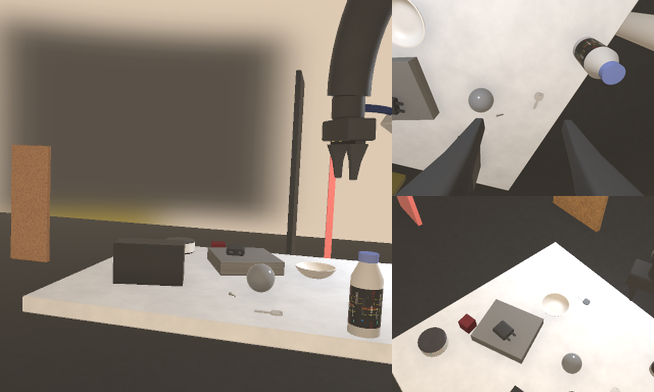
Give me the depth of the bottle seen at (598, 60). Round it.
Answer:
23 centimeters
how far is it the bottle seen at (598, 60) to the spot at pixel (408, 97)
Round it.
Answer:
40 centimeters
Depth order question: does the bolt seen at (499, 115) come after the ball seen at (480, 100) going away from the camera? True or false?
Answer:
True
Could you tell me how far apart the box seen at (406, 89) and the key seen at (538, 99) really are? Round it.
Answer:
30 centimeters
